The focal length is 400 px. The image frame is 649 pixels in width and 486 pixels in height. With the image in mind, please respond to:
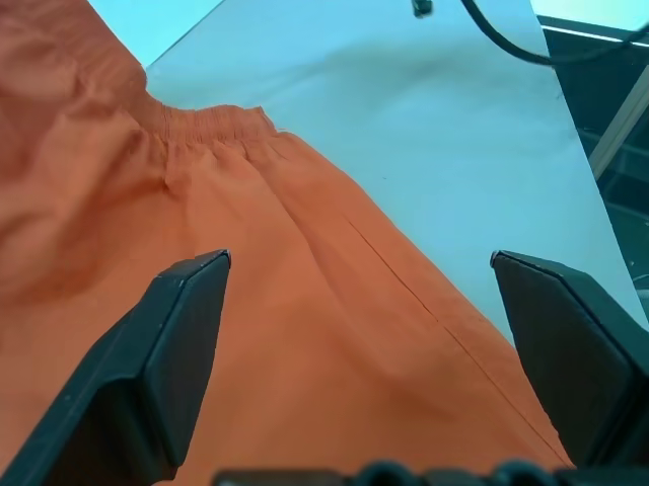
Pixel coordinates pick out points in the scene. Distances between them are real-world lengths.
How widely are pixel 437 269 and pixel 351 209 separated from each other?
0.061 m

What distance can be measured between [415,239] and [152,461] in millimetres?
173

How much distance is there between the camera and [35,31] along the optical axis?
0.655 ft

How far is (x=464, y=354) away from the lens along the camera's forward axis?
164 millimetres

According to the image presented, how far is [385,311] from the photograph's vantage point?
18.1cm

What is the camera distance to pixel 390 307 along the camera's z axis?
7.21 inches

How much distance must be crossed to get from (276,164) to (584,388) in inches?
8.30

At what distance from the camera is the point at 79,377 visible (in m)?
0.059

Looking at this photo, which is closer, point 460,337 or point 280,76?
point 460,337

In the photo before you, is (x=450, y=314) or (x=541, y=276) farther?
(x=450, y=314)

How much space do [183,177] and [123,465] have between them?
0.620 feet

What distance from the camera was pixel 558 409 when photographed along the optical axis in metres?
0.075

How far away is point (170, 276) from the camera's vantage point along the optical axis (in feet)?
0.254

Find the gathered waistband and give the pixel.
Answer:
[208, 126]

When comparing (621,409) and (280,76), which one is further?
(280,76)

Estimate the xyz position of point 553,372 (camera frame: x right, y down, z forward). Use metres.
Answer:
(0.044, 0.025, 0.076)

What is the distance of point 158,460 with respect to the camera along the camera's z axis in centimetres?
6.6

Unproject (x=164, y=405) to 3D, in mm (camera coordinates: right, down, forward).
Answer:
(-26, 26, 63)
